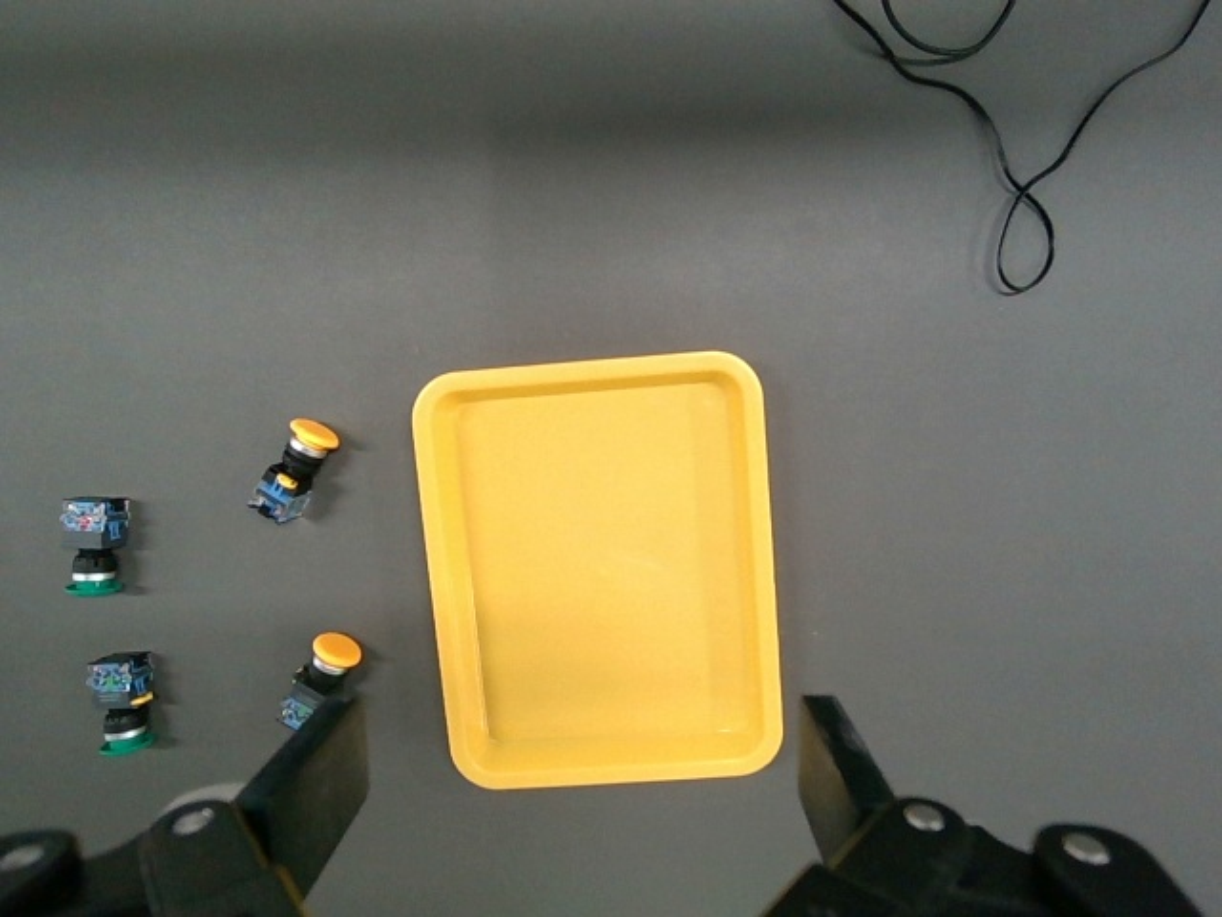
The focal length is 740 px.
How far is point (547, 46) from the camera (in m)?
0.557
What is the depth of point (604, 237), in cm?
56.9
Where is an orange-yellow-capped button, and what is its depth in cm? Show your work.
Position in the image: (316, 434)
Edge pixels: (290, 423), (336, 446)
Size in the image = √((336 − 290)² + (446 − 423)²) = 51 px
True size ≈ 3.9 cm
Distance = focal length × true size / size in the image = 740 × 3.9 / 51 = 56.6 cm
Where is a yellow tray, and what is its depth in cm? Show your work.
Position in the image: (596, 491)
Edge pixels: (584, 361), (616, 782)
Size in the image = √((616 − 584)² + (782 − 361)²) = 422 px
True size ≈ 33.1 cm
Distance = focal length × true size / size in the image = 740 × 33.1 / 422 = 58.0 cm
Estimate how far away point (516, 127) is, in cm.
56.4
